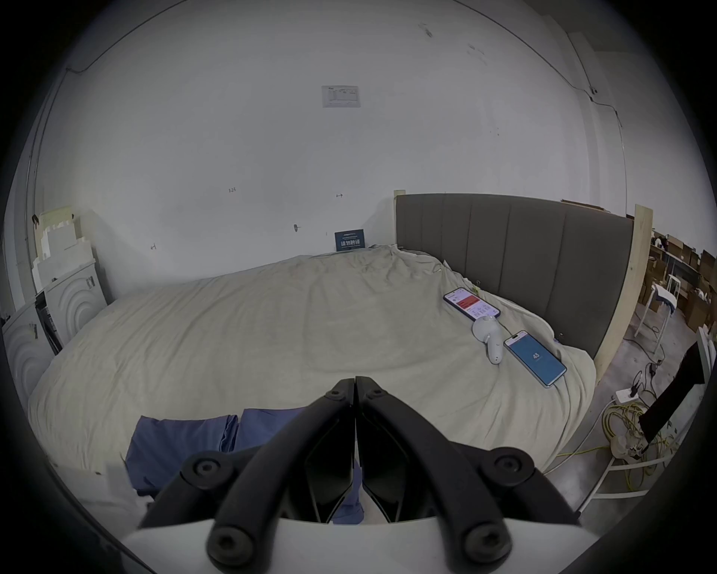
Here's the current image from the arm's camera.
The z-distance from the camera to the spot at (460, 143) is 119 cm.
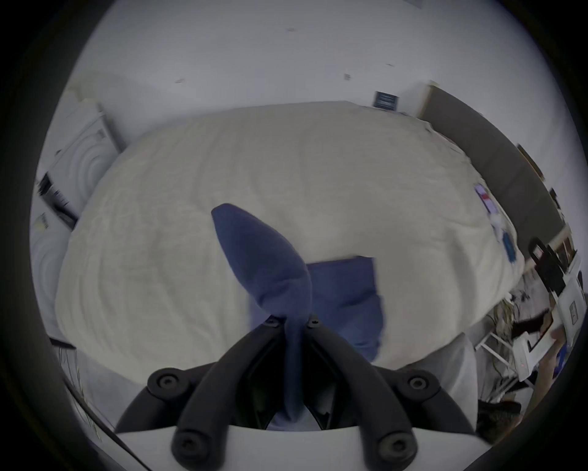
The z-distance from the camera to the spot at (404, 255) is 33 cm.
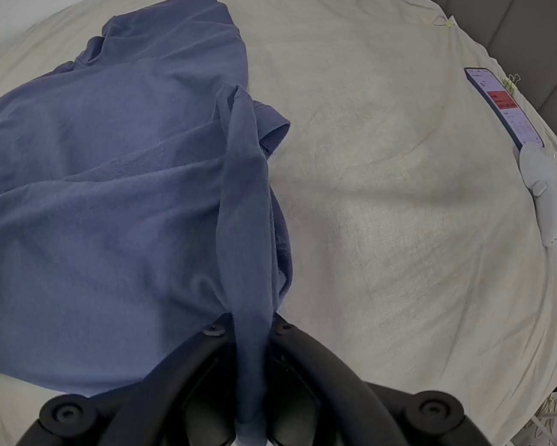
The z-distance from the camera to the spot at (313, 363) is 7 cm.
